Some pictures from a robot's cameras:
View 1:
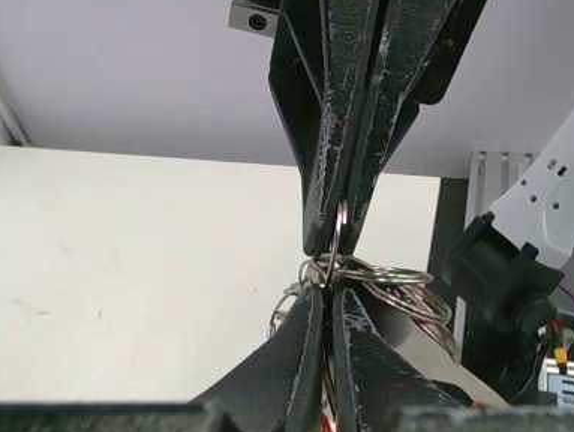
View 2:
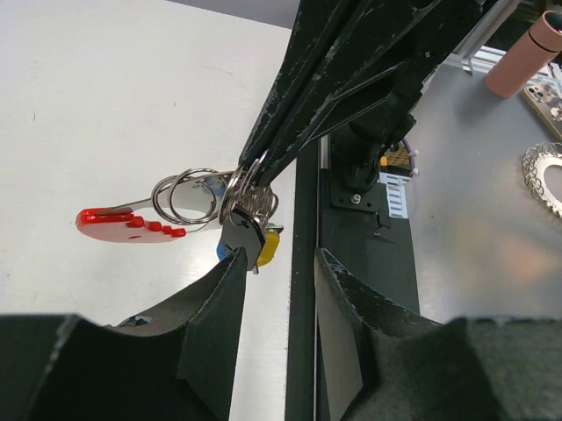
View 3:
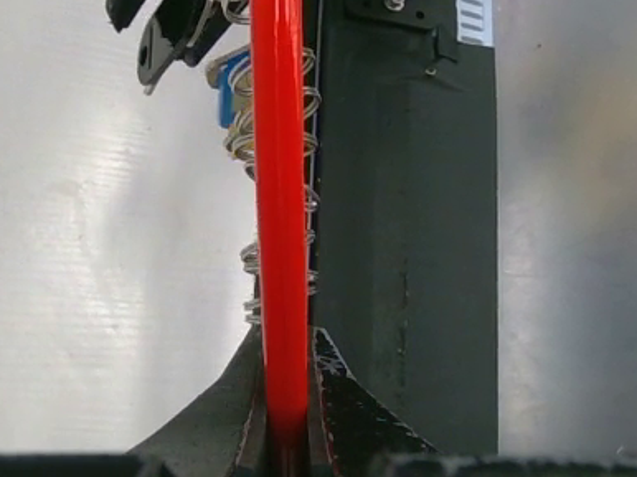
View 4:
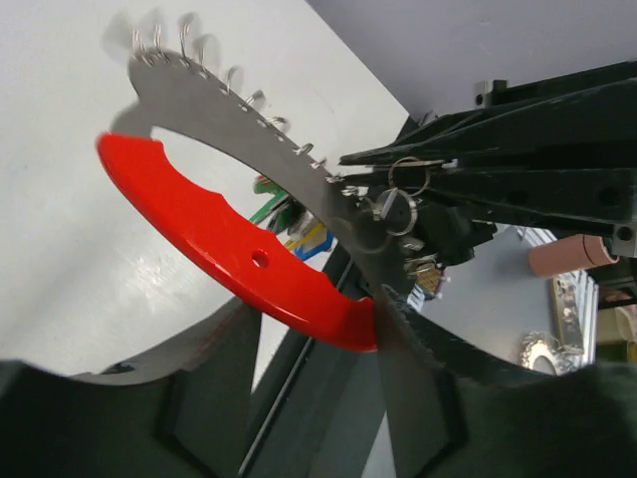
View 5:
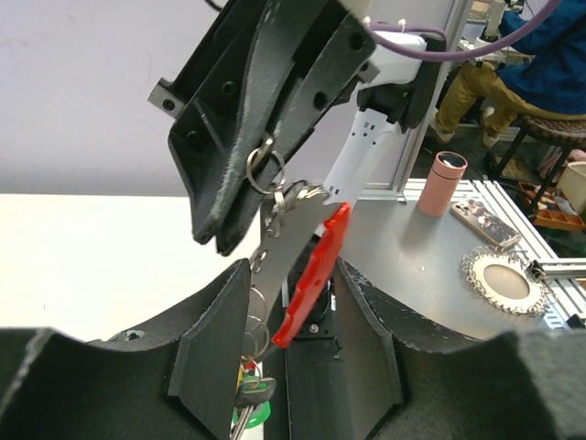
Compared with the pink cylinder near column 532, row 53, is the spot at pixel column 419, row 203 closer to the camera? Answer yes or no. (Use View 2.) yes
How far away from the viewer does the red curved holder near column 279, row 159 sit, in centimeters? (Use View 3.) 8.3cm
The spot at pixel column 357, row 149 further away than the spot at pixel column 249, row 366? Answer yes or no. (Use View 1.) yes
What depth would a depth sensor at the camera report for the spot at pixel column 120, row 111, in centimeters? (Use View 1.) 89.1cm
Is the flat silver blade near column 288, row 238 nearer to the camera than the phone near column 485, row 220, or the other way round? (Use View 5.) the flat silver blade
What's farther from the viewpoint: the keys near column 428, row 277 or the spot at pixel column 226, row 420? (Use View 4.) the keys near column 428, row 277
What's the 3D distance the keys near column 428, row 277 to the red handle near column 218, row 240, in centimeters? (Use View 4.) 51.8cm
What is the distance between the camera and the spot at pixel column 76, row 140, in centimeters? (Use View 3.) 37.8cm
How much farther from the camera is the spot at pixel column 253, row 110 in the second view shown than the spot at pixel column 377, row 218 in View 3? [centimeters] 9.1cm
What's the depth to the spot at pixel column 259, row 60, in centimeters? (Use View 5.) 14.6cm
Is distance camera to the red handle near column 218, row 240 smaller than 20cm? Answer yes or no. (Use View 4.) yes
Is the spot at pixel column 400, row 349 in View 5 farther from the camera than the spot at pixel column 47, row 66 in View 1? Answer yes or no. no
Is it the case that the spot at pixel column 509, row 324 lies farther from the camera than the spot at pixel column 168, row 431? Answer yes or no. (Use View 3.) yes
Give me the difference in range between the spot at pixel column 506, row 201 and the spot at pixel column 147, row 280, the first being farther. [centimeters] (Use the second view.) 16.4cm
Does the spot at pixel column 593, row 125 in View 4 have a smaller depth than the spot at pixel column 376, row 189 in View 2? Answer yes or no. yes
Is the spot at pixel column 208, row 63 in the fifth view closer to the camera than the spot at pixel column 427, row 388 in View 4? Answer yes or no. no
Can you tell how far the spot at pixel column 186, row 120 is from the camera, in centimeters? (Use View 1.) 86.6cm
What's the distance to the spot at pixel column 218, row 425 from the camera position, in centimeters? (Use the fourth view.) 8.6cm
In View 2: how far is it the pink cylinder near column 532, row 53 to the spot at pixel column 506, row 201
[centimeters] 26.6cm
